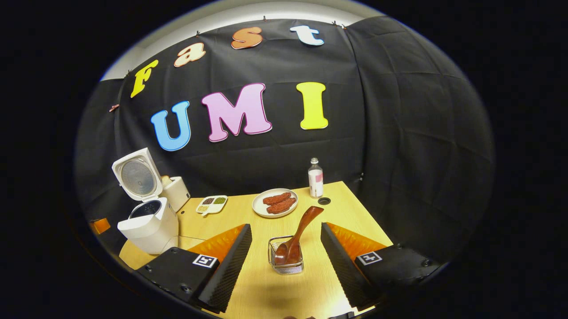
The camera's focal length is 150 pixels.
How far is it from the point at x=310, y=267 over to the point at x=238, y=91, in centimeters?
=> 87.9 cm
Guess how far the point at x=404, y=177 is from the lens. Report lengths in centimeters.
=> It's about 57.4 cm away.
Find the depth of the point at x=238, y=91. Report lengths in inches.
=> Around 24.9 in.
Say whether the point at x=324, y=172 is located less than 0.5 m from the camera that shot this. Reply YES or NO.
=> NO
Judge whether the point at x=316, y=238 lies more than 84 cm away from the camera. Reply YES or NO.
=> NO
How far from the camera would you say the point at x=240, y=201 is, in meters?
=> Roughly 0.658 m from the viewpoint.
